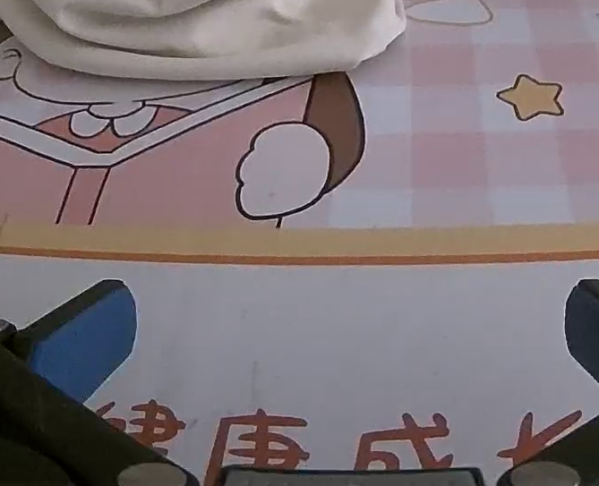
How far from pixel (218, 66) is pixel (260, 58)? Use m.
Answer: 0.017 m
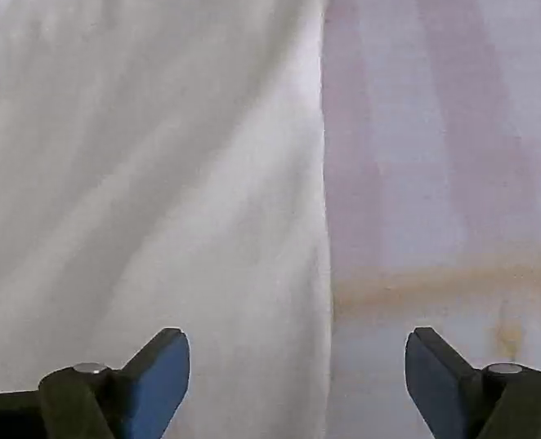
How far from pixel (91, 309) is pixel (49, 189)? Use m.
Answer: 0.068 m
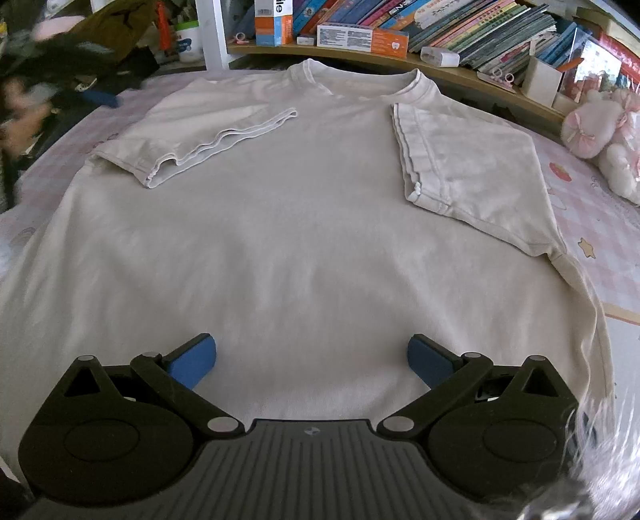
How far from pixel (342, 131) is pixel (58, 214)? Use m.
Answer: 0.292 m
